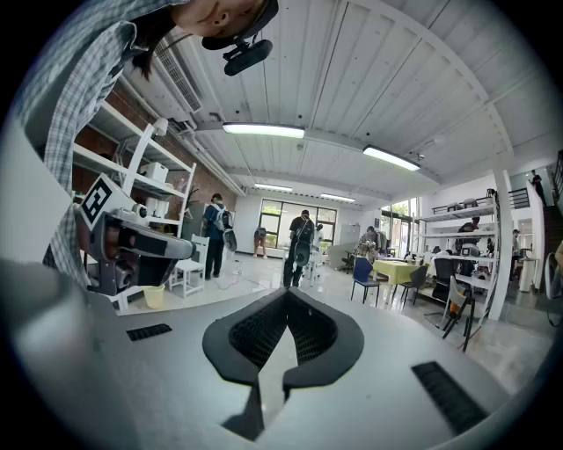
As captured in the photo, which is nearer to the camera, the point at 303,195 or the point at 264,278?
the point at 264,278

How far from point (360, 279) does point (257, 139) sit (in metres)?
3.408

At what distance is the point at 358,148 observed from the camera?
6.378 ft

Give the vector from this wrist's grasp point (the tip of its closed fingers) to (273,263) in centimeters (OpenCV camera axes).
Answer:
(-54.9, 133.4, 450.5)

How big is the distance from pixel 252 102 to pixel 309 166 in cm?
205.7

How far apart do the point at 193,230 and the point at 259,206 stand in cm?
279.2

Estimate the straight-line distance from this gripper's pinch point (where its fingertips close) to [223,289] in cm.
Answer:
242.0

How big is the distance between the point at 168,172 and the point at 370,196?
5.293 metres

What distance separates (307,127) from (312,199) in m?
3.331

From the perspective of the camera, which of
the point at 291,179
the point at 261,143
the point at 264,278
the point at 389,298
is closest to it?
the point at 389,298

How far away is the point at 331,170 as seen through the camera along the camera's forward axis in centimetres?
324.6

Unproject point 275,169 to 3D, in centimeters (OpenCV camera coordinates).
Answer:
(-37.5, -160.1, 366.9)

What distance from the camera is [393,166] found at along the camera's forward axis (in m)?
2.394

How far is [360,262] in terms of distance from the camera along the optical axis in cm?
230.8

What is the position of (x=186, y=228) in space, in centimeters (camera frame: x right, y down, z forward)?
(-221.7, 9.9, 248.2)

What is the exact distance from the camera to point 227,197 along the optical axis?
4656mm

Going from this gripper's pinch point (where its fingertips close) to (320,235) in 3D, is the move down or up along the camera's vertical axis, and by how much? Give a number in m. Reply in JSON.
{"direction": "down", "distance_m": 0.290}

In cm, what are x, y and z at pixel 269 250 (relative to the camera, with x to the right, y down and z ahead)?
(-74.3, 103.4, 507.3)

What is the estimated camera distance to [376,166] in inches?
102.86

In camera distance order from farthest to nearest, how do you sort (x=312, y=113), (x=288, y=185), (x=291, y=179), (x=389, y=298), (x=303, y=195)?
(x=303, y=195) → (x=288, y=185) → (x=291, y=179) → (x=389, y=298) → (x=312, y=113)

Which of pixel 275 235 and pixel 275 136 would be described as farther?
pixel 275 235

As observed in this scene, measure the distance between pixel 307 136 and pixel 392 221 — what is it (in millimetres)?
4984

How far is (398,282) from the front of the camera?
190.7cm

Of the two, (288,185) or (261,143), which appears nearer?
(261,143)

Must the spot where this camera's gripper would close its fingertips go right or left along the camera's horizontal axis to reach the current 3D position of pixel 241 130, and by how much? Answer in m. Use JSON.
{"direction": "left", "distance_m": 0.693}

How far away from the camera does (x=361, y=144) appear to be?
6.442 feet

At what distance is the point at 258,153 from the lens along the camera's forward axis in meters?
2.948
